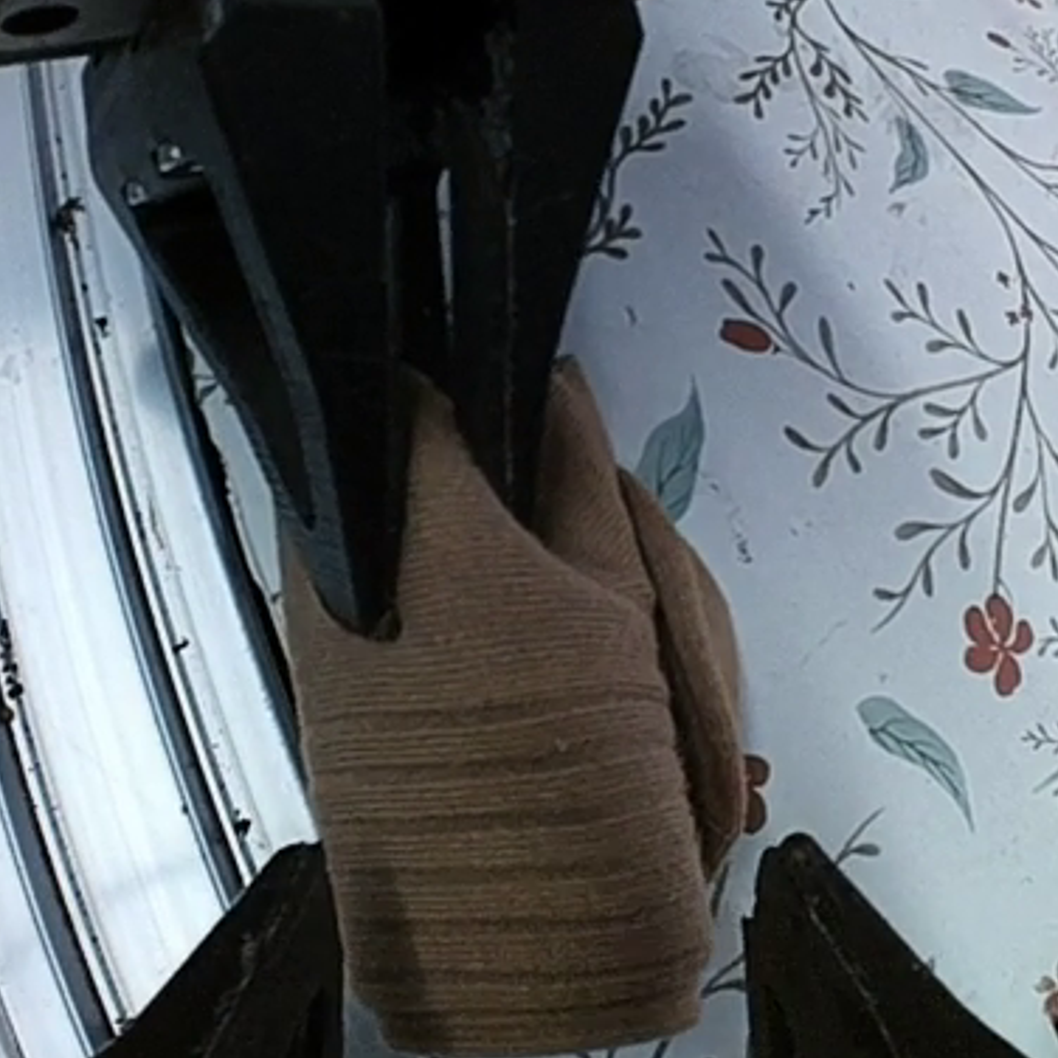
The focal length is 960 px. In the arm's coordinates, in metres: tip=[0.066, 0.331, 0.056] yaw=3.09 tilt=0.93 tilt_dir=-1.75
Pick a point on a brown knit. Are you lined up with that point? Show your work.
Brown knit: at (524, 763)
Where the gripper would land if it went straight down: (542, 883)
Gap right in the picture ≈ -0.002 m
Gap up in the picture ≈ 0.013 m
Picture right, in the arm's axes = (cos(yaw), sin(yaw)) = (cos(3.09), sin(3.09)) = (-0.999, 0.052)
Picture up, in the arm's axes = (-sin(yaw), cos(yaw)) = (-0.052, -0.999)
Move = gap right × picture right + gap up × picture up = -0.002 × (-0.999, 0.052) + 0.013 × (-0.052, -0.999) = (0.001, -0.013) m
Target = tip + move = (0.066, 0.331) + (0.001, -0.013) = (0.067, 0.318) m
Length of the move = √(0.001² + (-0.013)²) = 0.013 m
Lined up (within 0.02 m)? 0.013 < 0.02, so yes
